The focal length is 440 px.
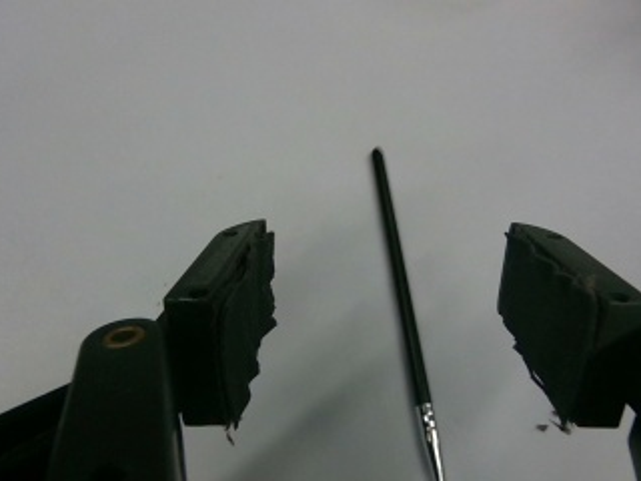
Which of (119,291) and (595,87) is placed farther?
(595,87)

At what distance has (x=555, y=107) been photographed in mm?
218

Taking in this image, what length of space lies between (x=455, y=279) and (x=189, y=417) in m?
0.126

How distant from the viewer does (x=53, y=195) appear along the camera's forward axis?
0.639ft

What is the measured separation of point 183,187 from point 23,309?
76mm

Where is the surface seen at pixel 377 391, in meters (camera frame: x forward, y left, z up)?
(0.155, -0.021, -0.054)

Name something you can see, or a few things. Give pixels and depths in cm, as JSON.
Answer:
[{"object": "thin black paintbrush", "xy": [401, 291], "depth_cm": 17.1}]

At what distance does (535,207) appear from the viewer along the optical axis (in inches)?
7.49

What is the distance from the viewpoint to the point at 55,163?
203 millimetres

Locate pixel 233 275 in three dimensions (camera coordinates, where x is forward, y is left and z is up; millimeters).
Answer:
(82, 16, -7)

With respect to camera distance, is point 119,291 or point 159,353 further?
point 119,291

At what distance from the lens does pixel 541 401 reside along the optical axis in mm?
152

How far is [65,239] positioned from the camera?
18.4cm

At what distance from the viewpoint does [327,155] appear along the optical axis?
0.204 metres

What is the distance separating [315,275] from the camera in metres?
0.176

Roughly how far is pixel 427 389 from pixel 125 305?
11.8cm

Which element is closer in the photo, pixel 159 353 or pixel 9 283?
pixel 159 353

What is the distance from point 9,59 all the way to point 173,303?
0.777 ft
